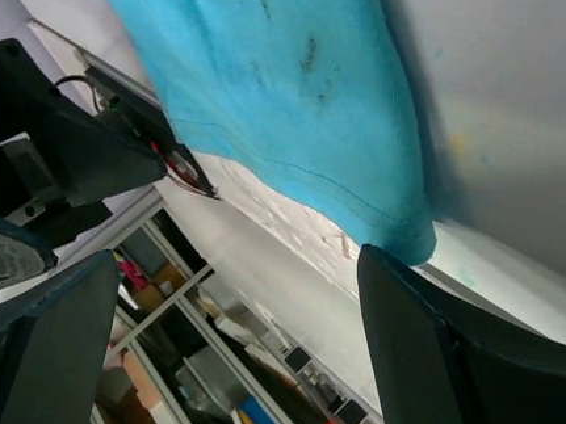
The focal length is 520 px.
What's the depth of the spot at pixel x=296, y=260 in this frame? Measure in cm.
around 36.3 centimetres

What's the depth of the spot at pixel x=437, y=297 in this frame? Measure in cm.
around 10.3 centimetres

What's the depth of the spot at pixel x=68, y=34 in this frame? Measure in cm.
around 48.7 centimetres

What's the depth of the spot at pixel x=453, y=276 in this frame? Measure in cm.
around 17.6 centimetres

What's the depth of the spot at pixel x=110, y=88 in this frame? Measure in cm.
around 43.7 centimetres

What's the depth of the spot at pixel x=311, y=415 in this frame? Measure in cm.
around 226.5 centimetres

